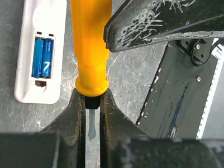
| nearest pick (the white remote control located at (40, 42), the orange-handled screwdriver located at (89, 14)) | the orange-handled screwdriver |
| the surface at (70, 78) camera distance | 27.1 cm |
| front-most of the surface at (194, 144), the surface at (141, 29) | the surface at (194, 144) |
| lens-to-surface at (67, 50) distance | 27.0 cm |
